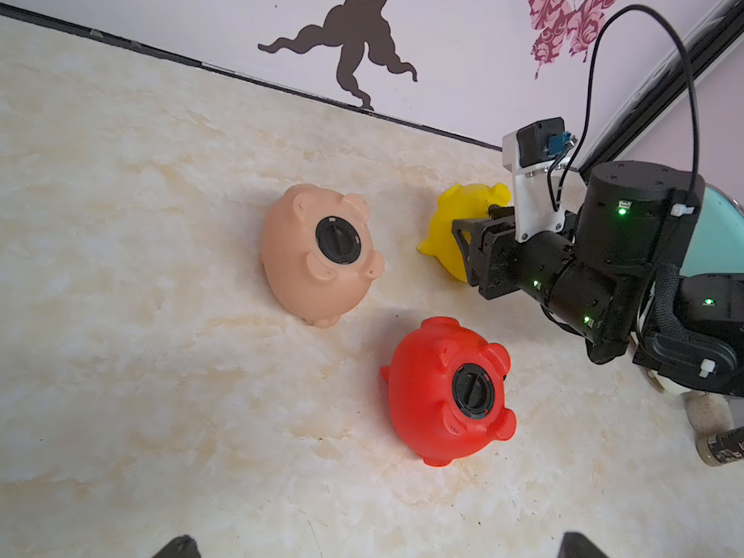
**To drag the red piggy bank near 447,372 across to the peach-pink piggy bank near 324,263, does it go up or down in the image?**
up

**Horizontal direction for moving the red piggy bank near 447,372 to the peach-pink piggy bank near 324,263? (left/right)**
left

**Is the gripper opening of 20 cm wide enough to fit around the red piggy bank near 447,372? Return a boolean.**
true

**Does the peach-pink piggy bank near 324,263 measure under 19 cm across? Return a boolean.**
true

